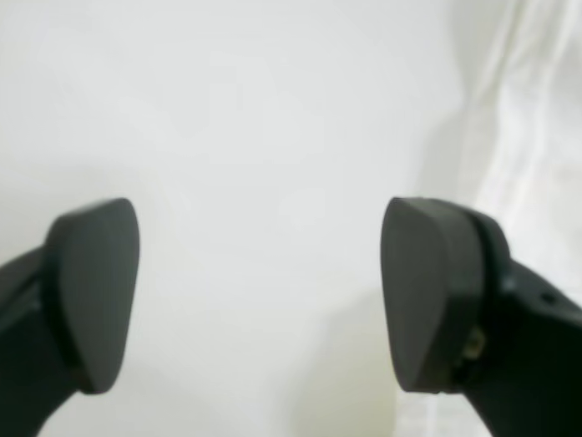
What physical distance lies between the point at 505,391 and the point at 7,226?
28.9 cm

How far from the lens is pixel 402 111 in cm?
20.7

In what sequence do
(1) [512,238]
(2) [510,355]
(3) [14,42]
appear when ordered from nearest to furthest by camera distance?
1. (2) [510,355]
2. (1) [512,238]
3. (3) [14,42]

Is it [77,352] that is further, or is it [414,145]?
[414,145]

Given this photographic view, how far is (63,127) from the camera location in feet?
0.847

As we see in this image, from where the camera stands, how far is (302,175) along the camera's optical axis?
0.220 meters

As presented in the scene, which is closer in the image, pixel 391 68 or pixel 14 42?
pixel 391 68

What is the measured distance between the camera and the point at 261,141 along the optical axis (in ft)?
0.739

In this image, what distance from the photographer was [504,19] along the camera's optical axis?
19.5 cm

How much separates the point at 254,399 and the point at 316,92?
0.157 meters

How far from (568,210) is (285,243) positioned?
0.121 m

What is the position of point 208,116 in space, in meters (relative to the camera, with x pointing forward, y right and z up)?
(0.233, -0.042, 0.051)

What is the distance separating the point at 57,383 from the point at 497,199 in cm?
17.9

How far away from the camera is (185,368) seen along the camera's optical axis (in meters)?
0.241

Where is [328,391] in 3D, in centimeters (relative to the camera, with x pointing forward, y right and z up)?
(22.0, 1.8, -8.6)

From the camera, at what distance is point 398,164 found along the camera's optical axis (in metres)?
0.208

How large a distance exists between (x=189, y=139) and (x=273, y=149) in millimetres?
46

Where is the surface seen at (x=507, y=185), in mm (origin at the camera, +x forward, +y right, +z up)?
(195, 90, 14)

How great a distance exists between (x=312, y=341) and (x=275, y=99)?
0.119 meters

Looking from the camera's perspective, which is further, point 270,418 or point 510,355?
point 270,418

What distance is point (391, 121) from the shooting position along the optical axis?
0.208 metres

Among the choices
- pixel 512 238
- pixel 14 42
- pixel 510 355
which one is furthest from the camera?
pixel 14 42

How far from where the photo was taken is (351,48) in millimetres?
212
